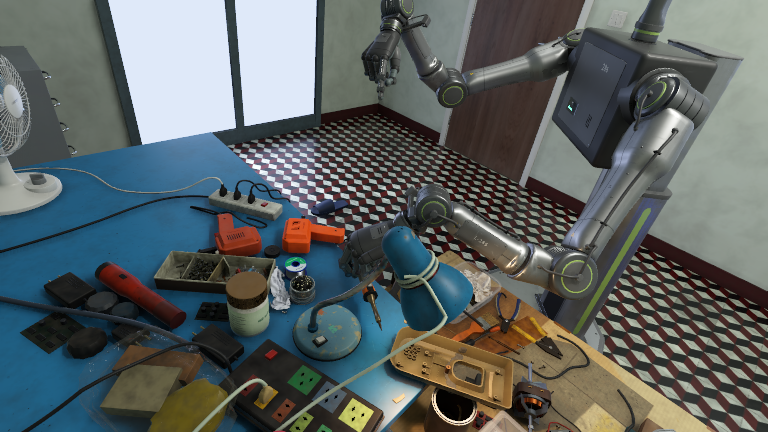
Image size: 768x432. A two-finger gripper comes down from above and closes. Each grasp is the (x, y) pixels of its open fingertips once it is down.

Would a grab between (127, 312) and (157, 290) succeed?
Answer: Yes

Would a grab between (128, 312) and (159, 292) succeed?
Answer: Yes

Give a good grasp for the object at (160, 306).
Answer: [[124, 309], [157, 291]]

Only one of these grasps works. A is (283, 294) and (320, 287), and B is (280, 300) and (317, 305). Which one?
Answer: A

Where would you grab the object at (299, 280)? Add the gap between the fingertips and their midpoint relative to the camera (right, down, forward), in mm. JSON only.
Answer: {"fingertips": [[287, 290], [317, 289]], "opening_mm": 68, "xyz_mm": [-186, 170, 909]}

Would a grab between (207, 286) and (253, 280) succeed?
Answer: No

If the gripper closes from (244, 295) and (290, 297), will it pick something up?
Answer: No

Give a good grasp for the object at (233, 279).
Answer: [[223, 299], [270, 292]]

